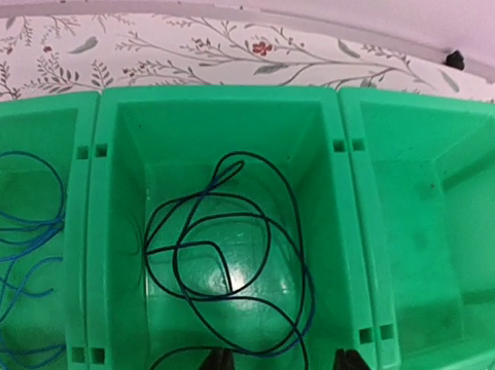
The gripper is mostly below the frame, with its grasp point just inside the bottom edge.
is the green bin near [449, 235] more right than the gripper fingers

yes

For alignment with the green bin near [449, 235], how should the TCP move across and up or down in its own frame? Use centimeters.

right: 12.6 cm, down: 5.2 cm

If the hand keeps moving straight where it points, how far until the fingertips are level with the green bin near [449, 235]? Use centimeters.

14.4 cm

